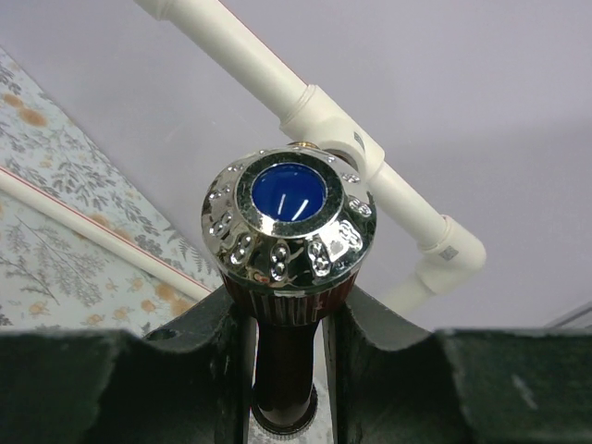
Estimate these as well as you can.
Input: Am I right that the domed chrome cap is wider than 0.8 in? Write 1 for yes and 0 for no.
Output: 1
Input: Quick one: depth of the domed chrome cap? Use a full sentence.
Output: Looking through the camera, the domed chrome cap is about 3 in away.
